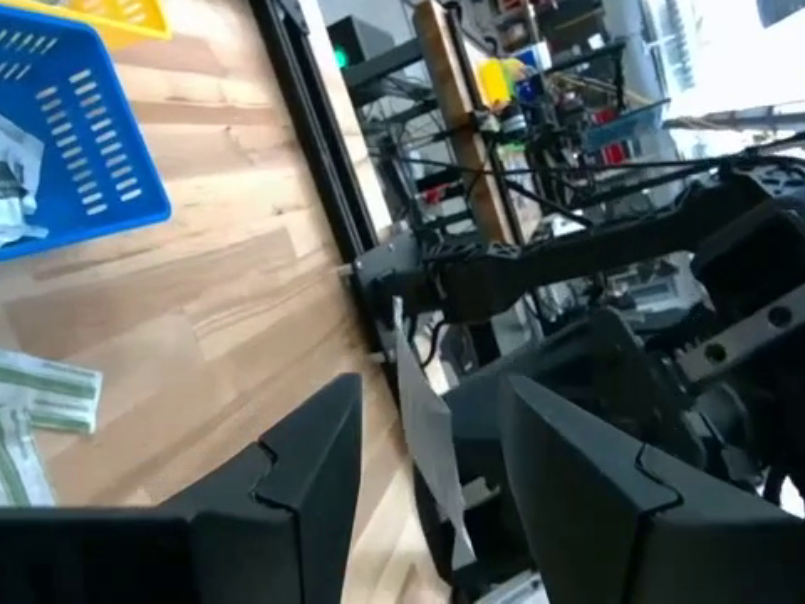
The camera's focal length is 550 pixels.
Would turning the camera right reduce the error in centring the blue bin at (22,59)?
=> no
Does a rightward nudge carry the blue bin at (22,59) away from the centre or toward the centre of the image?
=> toward the centre
